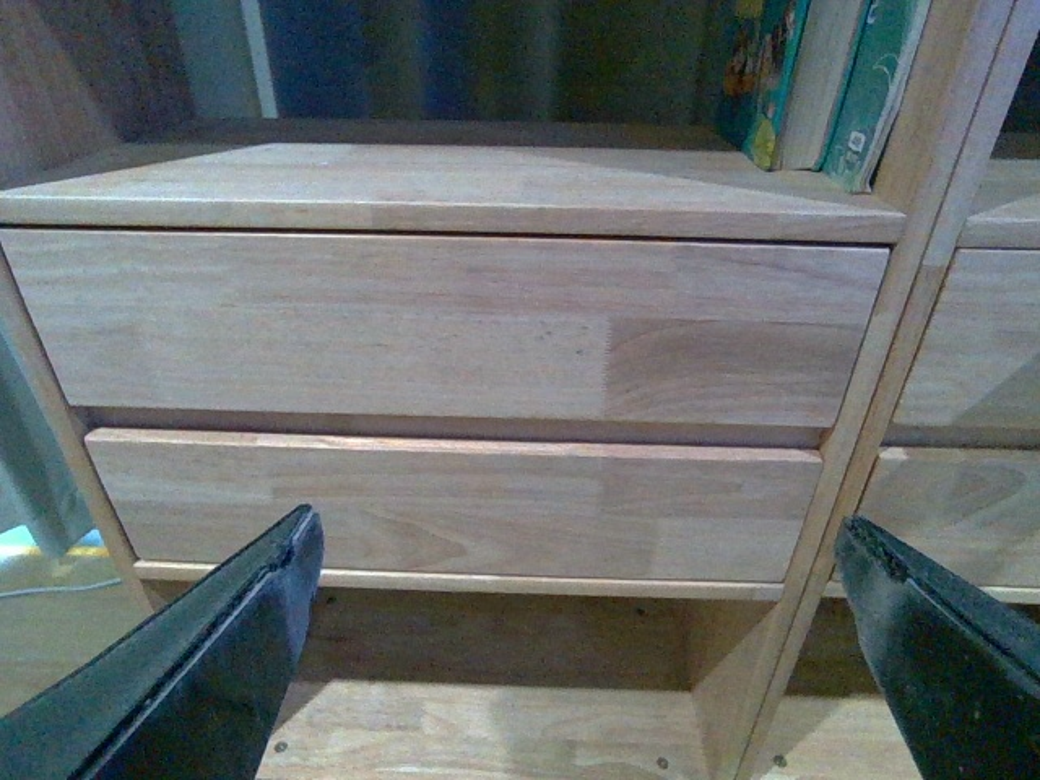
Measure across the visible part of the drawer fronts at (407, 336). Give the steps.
Physical span ≈ 56.2 cm
Endpoints: (35, 328), (856, 346)
Span in the image = √((856 − 35)² + (346 − 328)²) = 821 px
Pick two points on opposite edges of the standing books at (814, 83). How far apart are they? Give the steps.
Physical span ≈ 3.2 cm
Endpoints: (795, 78), (840, 90)
Span in the image = √((840 − 795)² + (90 − 78)²) = 47 px
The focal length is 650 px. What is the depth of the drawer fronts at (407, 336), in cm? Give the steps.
Distance from the camera = focal length × physical span ÷ span in the image = 650 × 56.2 ÷ 821 = 44.5 cm
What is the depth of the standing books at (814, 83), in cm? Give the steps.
Distance from the camera = focal length × physical span ÷ span in the image = 650 × 3.2 ÷ 47 = 44.3 cm
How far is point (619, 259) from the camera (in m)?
0.398
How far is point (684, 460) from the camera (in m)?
0.477
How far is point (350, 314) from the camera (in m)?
0.429
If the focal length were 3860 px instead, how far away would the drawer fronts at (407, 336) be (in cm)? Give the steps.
Distance from the camera = focal length × physical span ÷ span in the image = 3860 × 56.2 ÷ 821 = 264.2 cm
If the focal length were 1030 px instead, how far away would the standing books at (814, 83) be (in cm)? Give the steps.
Distance from the camera = focal length × physical span ÷ span in the image = 1030 × 3.2 ÷ 47 = 70.1 cm
